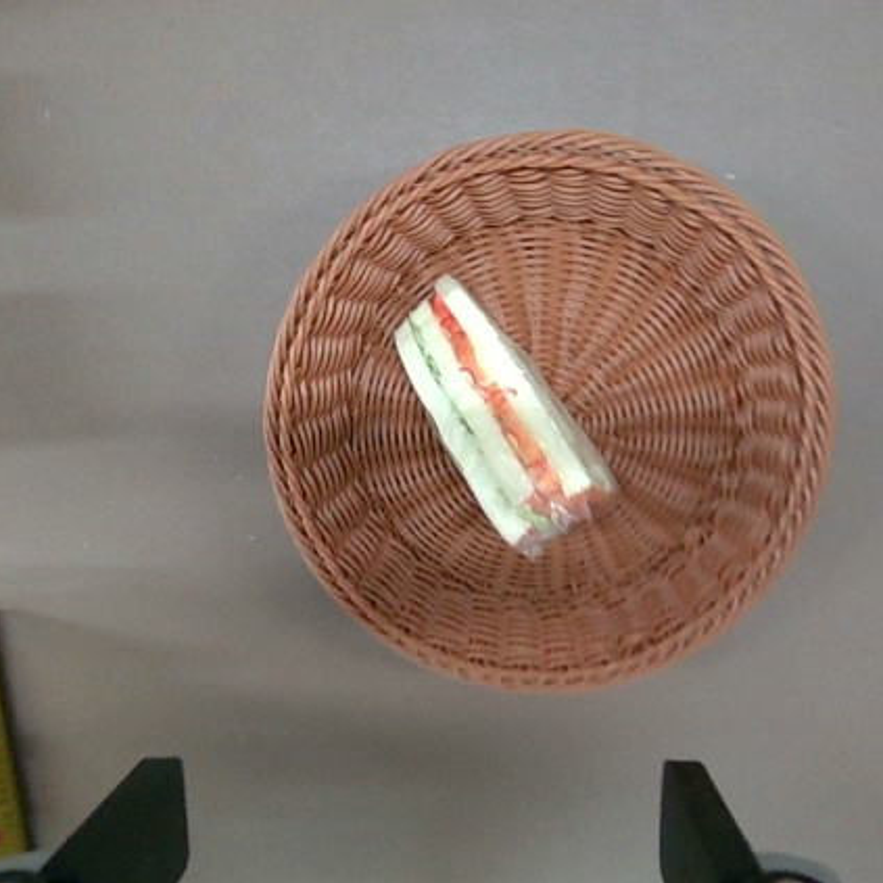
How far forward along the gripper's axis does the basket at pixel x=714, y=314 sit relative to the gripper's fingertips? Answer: About 297 mm, forward only.
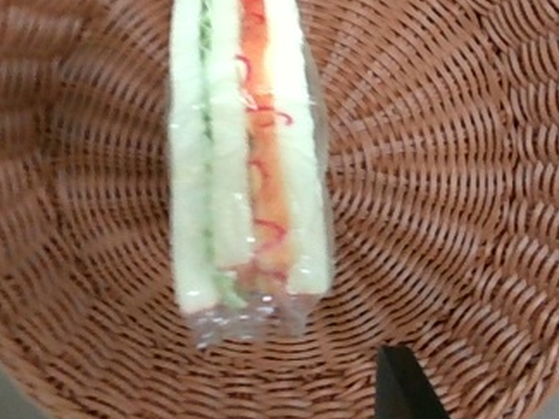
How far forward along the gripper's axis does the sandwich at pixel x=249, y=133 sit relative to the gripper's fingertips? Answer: About 69 mm, forward only.
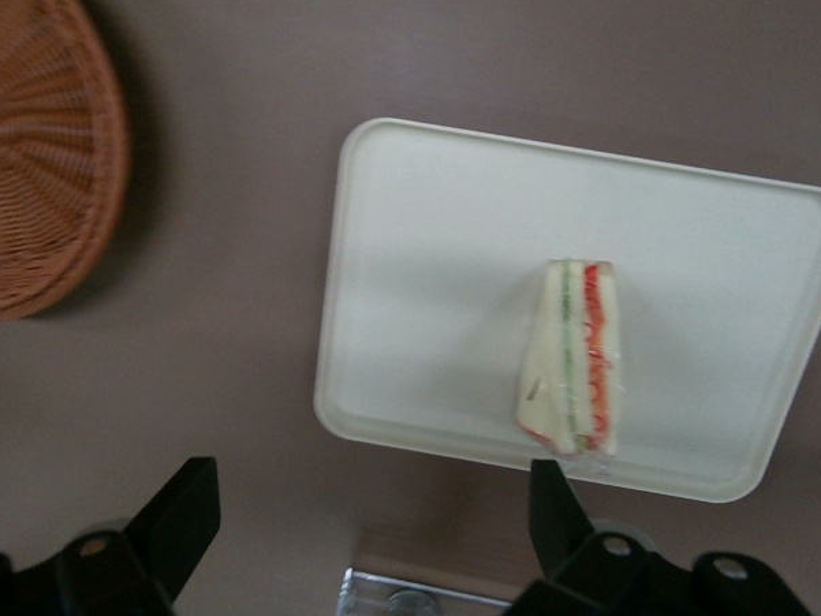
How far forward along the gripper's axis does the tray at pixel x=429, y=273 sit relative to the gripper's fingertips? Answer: About 265 mm, forward only.
